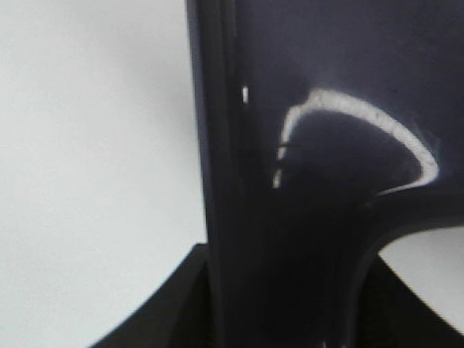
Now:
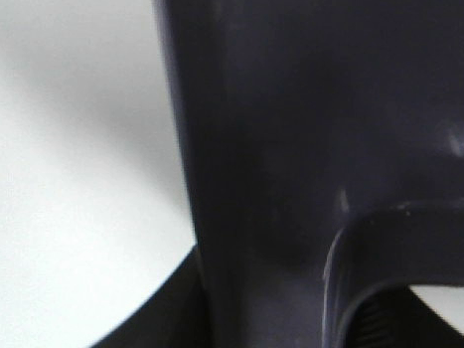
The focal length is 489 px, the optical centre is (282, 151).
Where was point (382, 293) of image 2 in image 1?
on the gripper
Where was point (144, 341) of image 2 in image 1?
on the gripper
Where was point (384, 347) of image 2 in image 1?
on the gripper
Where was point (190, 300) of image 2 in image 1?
on the gripper
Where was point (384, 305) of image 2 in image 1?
on the gripper
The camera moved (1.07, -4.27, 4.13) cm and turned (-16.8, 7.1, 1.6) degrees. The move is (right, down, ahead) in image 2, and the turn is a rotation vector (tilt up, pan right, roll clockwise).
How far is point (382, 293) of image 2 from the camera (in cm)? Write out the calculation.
Match in image 1: it moves with the camera, so can't triangulate
Depth by eye ≈ 9.4 cm
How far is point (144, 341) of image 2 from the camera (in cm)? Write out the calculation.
Match in image 1: it moves with the camera, so can't triangulate
Depth by eye ≈ 7.6 cm
